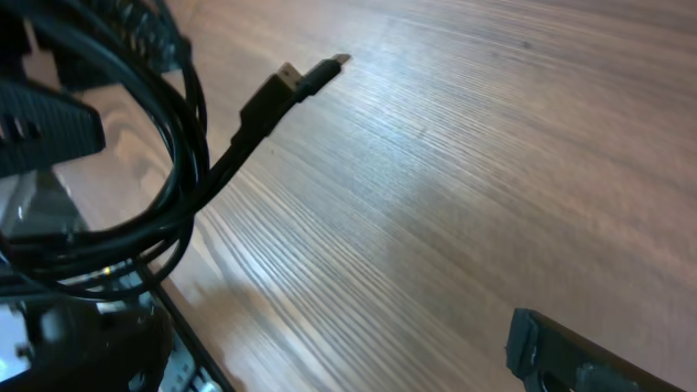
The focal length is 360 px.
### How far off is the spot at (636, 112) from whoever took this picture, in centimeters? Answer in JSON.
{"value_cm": 26.4}

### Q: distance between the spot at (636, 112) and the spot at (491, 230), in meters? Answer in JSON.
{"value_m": 0.136}

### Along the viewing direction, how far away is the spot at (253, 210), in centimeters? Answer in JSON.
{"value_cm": 44.3}

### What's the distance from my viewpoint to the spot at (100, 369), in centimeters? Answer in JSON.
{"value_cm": 6.7}

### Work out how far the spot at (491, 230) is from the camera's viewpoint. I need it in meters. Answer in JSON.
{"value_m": 0.302}

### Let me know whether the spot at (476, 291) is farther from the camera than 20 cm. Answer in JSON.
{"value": true}

